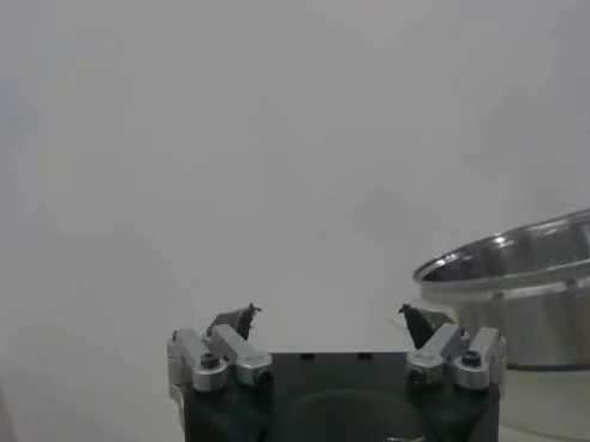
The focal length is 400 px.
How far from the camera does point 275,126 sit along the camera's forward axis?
548 millimetres

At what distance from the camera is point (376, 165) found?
1.769ft

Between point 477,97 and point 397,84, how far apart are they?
0.354 feet

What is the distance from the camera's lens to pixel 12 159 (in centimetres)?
58.7

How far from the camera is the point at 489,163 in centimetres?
52.2

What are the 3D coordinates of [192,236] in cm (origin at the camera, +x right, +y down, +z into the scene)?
(-14.6, 2.2, 57.3)

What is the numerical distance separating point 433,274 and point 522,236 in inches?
5.43

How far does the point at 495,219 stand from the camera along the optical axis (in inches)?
20.79

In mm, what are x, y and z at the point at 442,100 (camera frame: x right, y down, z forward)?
(198, -161, 521)

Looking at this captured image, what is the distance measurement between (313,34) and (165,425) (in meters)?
0.605

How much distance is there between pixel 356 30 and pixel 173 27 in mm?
250

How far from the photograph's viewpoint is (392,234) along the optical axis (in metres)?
0.546

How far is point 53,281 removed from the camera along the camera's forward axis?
1.962 ft

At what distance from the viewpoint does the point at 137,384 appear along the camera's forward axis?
59.8 centimetres

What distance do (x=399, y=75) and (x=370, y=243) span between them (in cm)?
23.0

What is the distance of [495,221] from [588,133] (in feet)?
0.534

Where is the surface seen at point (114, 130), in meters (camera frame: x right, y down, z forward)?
(-0.256, -0.129, 0.570)

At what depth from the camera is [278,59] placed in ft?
1.769
